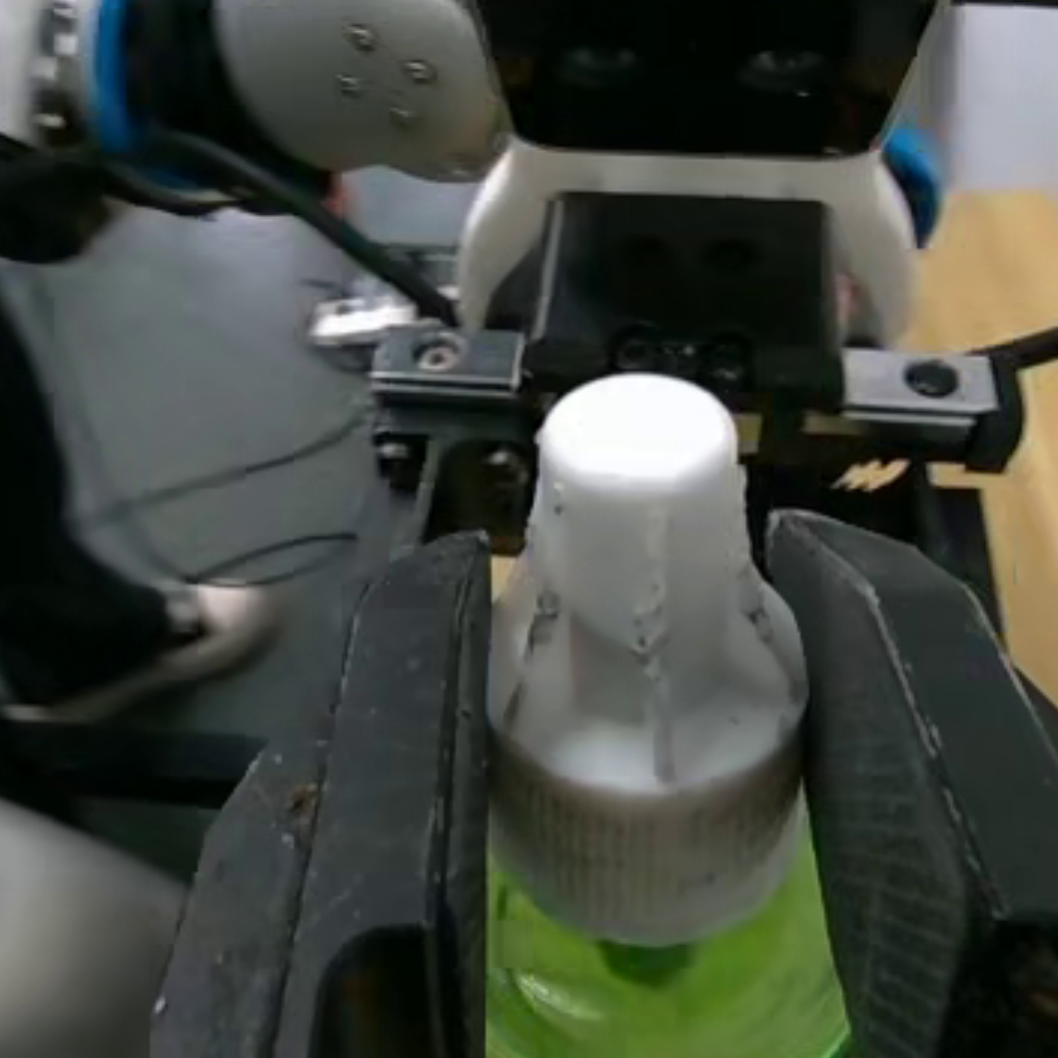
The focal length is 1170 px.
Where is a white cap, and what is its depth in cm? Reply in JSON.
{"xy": [648, 672], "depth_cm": 8.1}
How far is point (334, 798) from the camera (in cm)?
6.5
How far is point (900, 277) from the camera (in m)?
0.167
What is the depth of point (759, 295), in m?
0.141
